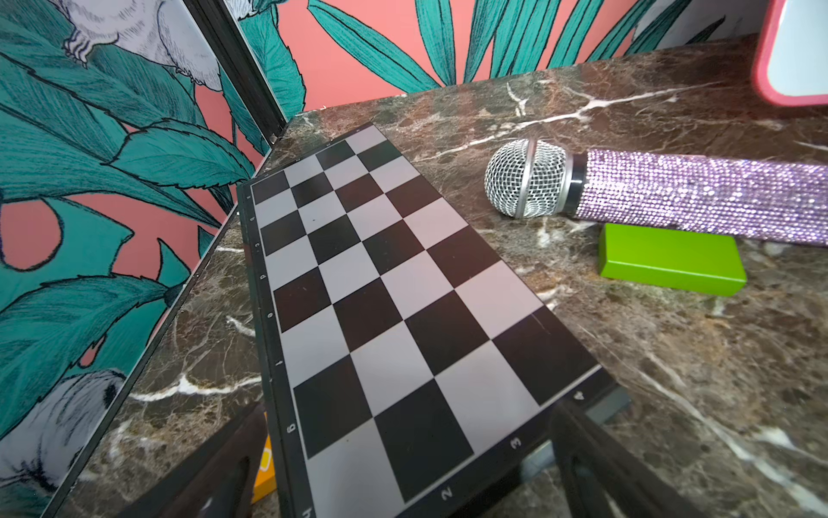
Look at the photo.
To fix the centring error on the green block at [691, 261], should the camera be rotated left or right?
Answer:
right
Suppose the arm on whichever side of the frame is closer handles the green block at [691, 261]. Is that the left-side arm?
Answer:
no
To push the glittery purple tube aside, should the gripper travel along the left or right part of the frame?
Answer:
right
